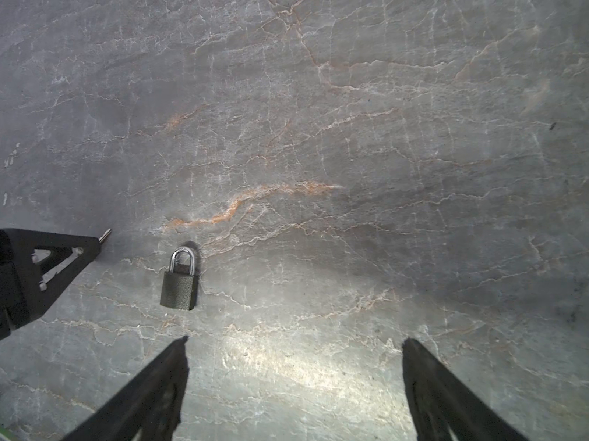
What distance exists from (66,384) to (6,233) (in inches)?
7.00

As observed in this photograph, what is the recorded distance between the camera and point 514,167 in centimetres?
16.8

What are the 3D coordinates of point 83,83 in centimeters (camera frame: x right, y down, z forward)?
(-26.4, -16.1, 30.4)

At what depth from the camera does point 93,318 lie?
0.261 m

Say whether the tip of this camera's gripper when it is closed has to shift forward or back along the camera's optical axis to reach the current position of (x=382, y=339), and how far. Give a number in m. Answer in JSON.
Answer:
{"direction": "forward", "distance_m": 0.085}

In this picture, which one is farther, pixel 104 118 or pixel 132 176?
pixel 104 118

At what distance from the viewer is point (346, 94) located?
0.675 feet

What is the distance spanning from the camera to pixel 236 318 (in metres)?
0.215

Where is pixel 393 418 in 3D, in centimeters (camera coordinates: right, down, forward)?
(6.8, 12.7, 17.5)

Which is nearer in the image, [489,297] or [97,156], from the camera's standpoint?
[489,297]

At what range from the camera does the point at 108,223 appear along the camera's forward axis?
0.879ft

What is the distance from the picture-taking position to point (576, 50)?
0.163m

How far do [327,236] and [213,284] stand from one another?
0.362ft

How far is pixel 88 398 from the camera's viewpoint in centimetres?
25.2

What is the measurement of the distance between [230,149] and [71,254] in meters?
0.209

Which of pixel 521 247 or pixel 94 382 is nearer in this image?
pixel 521 247

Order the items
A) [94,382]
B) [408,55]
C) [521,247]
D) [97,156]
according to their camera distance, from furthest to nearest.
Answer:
[97,156] → [94,382] → [408,55] → [521,247]

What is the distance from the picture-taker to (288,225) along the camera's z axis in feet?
0.686

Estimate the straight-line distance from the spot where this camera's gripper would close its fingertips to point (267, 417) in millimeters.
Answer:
143

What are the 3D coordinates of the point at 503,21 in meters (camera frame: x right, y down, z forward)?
(0.153, -0.137, 0.177)

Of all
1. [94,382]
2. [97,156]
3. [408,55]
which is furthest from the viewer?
[97,156]

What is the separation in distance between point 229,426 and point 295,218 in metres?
0.168

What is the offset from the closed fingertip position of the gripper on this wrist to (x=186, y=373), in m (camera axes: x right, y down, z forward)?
(-0.040, 0.008, 0.001)

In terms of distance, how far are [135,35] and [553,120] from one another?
40.6 cm

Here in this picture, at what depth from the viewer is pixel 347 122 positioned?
0.203 metres

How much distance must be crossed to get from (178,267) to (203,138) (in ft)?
0.392

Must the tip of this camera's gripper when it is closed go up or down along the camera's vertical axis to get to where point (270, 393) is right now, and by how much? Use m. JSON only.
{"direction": "down", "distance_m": 0.080}
